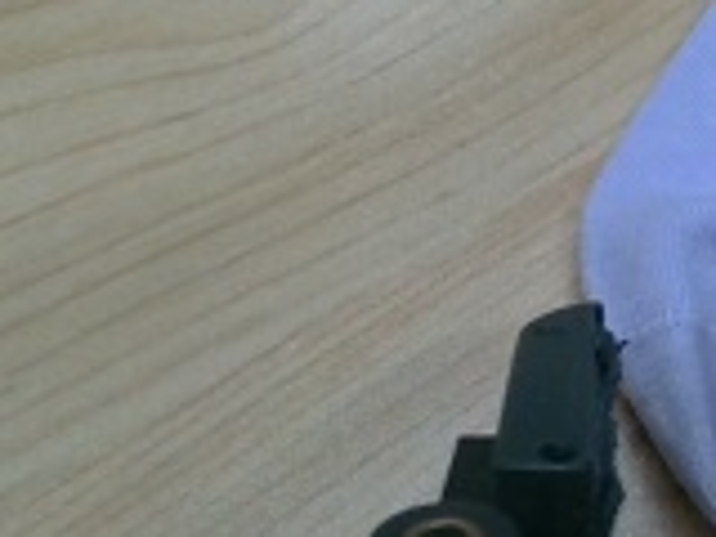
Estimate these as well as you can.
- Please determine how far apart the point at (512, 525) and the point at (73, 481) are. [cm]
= 6.4
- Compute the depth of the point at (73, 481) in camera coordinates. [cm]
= 11.7
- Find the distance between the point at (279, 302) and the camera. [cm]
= 12.7
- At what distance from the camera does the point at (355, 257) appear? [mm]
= 130
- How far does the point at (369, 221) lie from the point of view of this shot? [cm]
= 13.3
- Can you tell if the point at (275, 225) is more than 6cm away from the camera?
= yes
